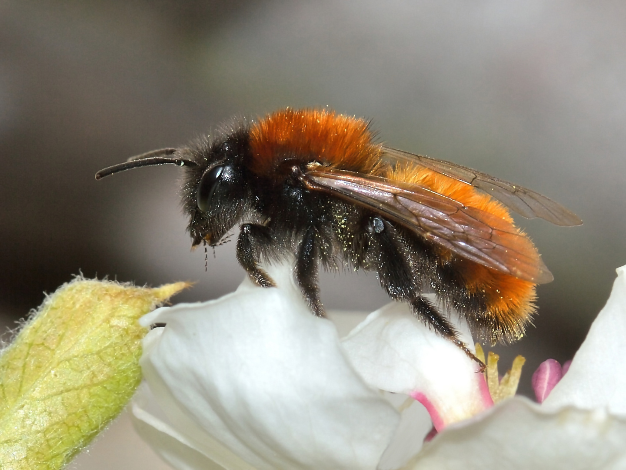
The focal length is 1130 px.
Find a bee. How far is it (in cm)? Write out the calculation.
Location: (366, 216)
Opposite edges: (99, 172), (550, 273)
Size in the image = sqrt((550 - 99)^2 + (273 - 172)^2) = 462 px
Physical size ≈ 1.4 cm
Distance from the camera = focal length * physical size / size in the image = 1130 * 1.4 / 462 = 3.4 cm
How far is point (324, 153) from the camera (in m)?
0.034
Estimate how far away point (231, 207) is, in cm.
3.4
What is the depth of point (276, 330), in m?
0.025
